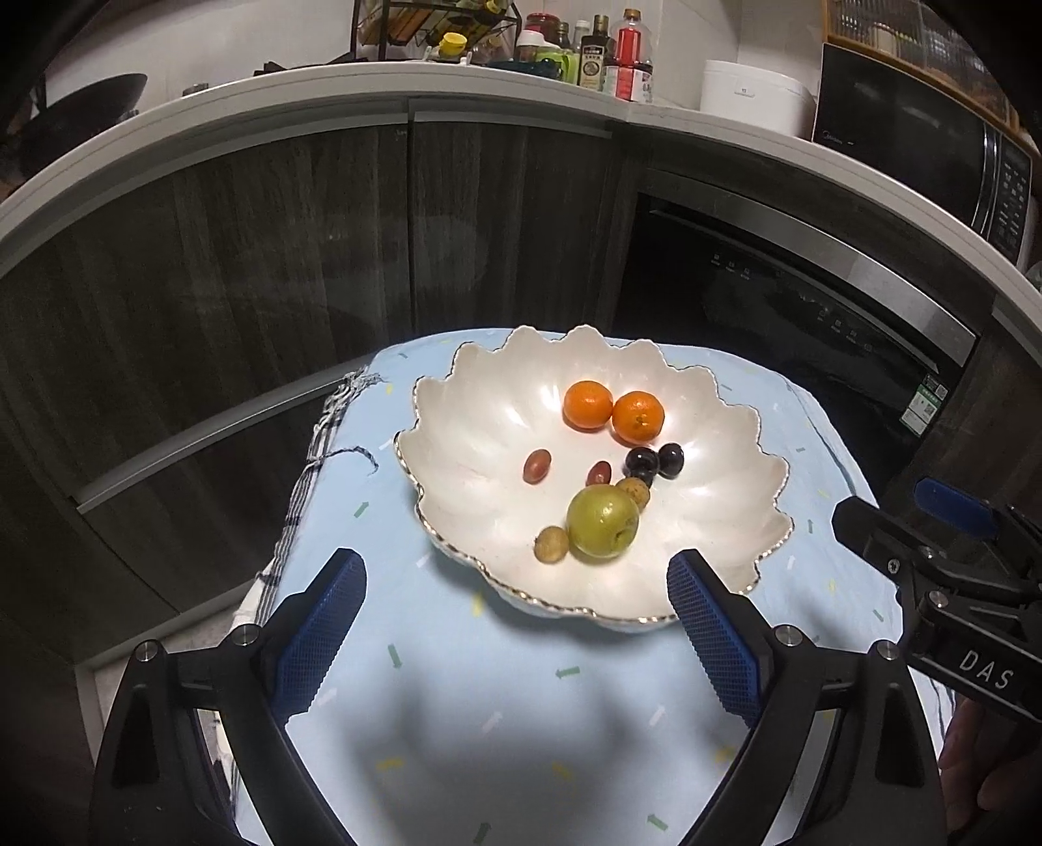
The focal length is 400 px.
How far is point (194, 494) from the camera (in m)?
0.43
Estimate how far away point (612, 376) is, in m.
0.38
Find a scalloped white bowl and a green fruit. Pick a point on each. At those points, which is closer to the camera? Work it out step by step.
Scalloped white bowl: at (493, 409), depth ≈ 34.3 cm
Green fruit: at (602, 515), depth ≈ 23.9 cm
Comparison: 23.9 < 34.3
Closer: green fruit
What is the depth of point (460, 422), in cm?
31.6
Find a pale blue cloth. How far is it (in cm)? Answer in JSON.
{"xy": [472, 741], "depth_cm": 17.4}
